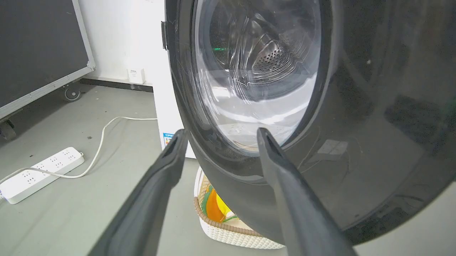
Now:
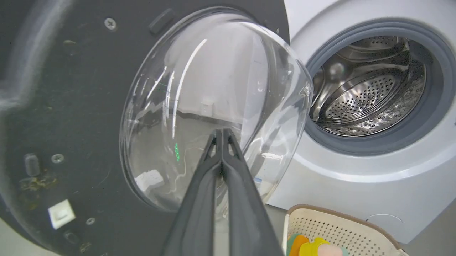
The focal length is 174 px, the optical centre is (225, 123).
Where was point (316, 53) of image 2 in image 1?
out of view
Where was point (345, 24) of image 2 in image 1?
out of view
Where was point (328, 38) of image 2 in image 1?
out of view
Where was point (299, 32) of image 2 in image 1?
out of view
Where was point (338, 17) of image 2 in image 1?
out of view
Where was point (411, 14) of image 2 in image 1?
out of view
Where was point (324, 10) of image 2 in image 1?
out of view
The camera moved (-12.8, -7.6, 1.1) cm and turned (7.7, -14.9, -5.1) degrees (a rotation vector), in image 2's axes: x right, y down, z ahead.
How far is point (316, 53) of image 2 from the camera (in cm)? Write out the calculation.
Match in image 1: out of view, so can't triangulate
Depth by eye ≈ 41.1 cm
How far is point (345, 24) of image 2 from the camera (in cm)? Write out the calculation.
Match in image 1: out of view, so can't triangulate
Depth by eye ≈ 36.7 cm
